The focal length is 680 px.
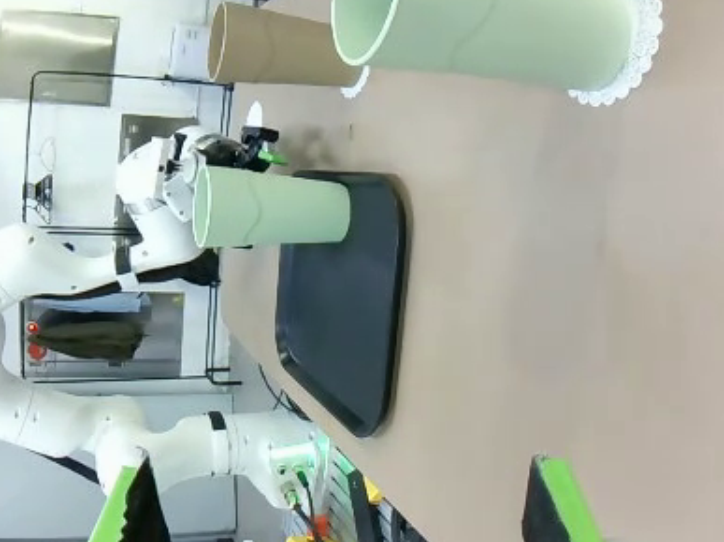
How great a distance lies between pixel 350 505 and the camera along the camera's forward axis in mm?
1014

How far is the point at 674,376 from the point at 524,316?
0.137 m

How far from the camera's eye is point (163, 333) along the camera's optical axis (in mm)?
4469

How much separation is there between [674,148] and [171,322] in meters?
4.409

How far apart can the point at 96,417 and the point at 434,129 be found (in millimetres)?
805

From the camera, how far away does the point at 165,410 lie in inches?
174.62

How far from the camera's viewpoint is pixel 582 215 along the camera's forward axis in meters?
0.409

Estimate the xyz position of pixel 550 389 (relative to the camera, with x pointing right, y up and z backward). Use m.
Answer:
(0.124, -0.077, -0.431)

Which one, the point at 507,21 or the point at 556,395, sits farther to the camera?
the point at 556,395

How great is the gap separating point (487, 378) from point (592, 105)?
8.38 inches

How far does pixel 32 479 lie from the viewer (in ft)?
13.402

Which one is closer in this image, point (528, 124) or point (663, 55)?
point (663, 55)

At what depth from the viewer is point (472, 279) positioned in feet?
1.707

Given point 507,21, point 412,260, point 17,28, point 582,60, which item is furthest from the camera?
point 17,28

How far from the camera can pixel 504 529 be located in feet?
1.532

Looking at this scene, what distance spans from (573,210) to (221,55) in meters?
0.397

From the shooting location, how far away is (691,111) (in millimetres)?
329

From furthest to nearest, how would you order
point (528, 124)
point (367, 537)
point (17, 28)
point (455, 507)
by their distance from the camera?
point (17, 28)
point (367, 537)
point (455, 507)
point (528, 124)

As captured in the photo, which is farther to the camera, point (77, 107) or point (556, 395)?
point (77, 107)

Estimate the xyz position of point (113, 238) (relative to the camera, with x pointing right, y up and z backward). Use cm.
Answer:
(-160.9, 21.9, -420.6)

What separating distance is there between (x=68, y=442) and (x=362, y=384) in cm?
62.5

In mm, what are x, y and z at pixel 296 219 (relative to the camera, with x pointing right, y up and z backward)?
(-67, 53, -701)

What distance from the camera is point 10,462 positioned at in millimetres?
4021
